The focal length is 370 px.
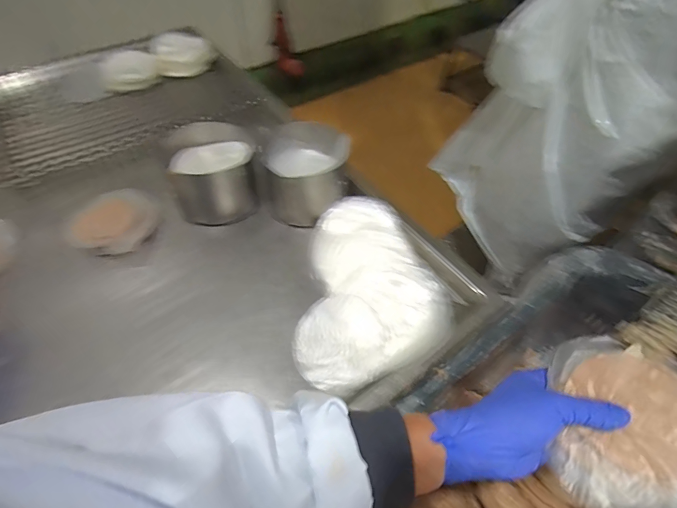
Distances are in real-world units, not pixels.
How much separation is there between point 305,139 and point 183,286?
0.32 m

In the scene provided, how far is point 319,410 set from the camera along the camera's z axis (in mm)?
276

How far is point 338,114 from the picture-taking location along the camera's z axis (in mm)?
1837

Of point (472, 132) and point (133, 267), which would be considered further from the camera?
point (472, 132)

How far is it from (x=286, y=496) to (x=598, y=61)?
0.76 meters

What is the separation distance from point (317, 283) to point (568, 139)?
1.789ft

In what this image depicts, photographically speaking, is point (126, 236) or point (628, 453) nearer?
point (628, 453)

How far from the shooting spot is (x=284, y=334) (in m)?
0.51

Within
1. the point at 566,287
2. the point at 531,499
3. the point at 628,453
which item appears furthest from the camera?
the point at 566,287

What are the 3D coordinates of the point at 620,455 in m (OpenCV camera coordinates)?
(0.209, 0.150, 0.274)

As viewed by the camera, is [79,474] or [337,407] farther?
[337,407]

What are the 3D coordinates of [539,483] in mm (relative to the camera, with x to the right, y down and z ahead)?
(237, 269, 435)

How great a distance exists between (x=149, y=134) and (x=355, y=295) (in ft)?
1.70

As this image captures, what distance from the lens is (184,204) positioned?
61.0 cm

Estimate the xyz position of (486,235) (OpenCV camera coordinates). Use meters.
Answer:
(0.392, -0.048, 0.982)

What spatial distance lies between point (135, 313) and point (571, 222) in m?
0.82

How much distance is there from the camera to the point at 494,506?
1.516 ft

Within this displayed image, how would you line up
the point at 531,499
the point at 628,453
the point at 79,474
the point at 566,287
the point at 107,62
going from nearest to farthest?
the point at 79,474 → the point at 628,453 → the point at 531,499 → the point at 566,287 → the point at 107,62

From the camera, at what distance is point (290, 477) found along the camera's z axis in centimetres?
25.7

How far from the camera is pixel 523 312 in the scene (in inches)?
19.28

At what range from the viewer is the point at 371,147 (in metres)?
1.85

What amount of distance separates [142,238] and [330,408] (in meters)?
0.44

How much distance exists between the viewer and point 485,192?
98.6 cm
